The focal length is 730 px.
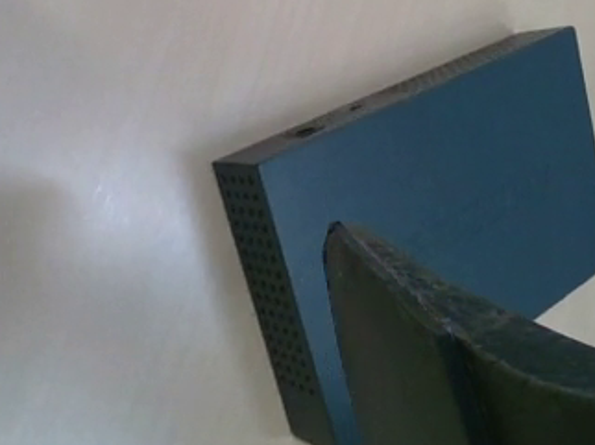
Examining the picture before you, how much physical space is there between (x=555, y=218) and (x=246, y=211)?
13.5 centimetres

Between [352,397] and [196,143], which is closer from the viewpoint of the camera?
[352,397]

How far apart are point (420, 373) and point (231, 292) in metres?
0.142

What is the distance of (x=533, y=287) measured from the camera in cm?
29.0

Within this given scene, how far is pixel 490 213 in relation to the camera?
271 millimetres

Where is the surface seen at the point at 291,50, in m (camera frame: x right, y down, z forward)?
(-0.002, -0.058, 0.241)

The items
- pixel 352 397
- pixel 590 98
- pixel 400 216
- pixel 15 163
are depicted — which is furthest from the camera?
pixel 590 98

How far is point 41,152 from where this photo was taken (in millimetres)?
192

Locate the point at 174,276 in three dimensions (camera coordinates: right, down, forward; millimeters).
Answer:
(-38, 16, 222)

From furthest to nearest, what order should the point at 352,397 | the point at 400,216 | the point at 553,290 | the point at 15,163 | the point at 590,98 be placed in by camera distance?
the point at 590,98 → the point at 553,290 → the point at 400,216 → the point at 15,163 → the point at 352,397

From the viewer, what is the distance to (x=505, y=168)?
27.4 centimetres

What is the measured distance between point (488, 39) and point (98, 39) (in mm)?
170

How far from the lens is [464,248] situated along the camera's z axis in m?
0.264

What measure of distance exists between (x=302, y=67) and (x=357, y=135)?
34 millimetres

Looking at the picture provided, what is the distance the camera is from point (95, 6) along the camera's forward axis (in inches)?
7.77

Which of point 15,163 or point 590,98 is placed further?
point 590,98

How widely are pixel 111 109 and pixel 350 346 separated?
0.107m

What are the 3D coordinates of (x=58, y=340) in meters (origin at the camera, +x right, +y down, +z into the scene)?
(-0.068, 0.034, 0.201)

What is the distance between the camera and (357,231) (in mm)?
139

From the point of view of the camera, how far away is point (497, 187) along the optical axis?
0.894 ft

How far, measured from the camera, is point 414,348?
3.94 inches

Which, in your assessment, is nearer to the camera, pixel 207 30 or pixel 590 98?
pixel 207 30

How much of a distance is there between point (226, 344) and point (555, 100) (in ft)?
0.515
